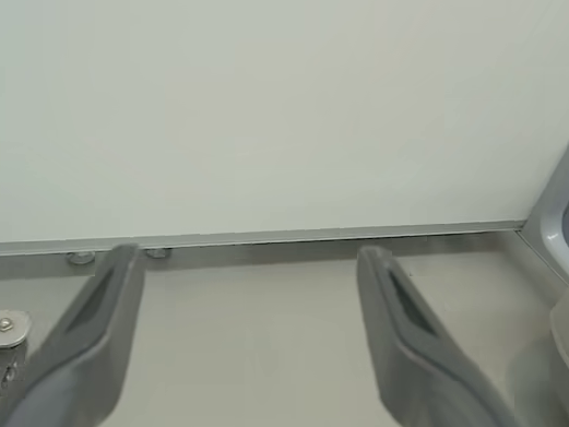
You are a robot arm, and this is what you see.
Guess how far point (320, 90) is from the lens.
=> 0.587 m.
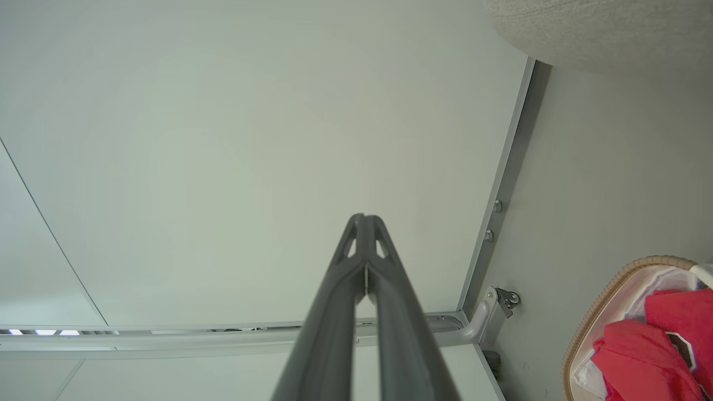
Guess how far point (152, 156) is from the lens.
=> 0.588 m.
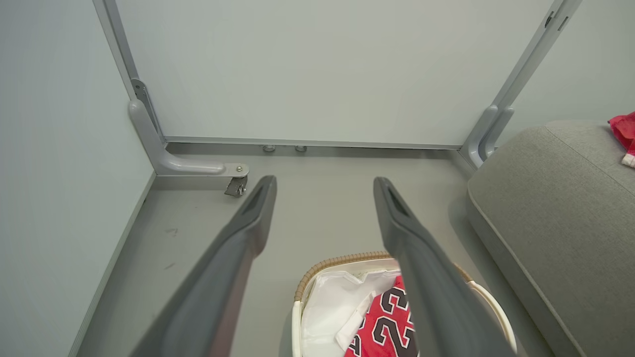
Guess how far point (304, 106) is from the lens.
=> 0.640 m.
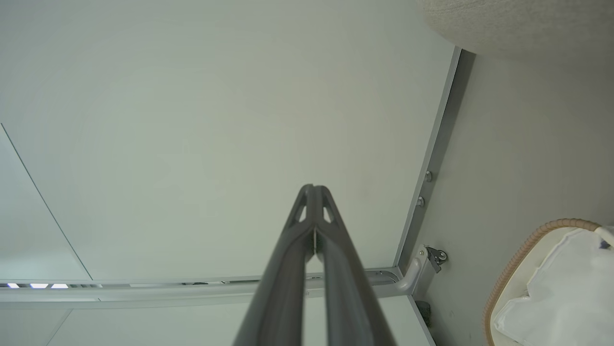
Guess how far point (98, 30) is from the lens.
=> 0.477 m.
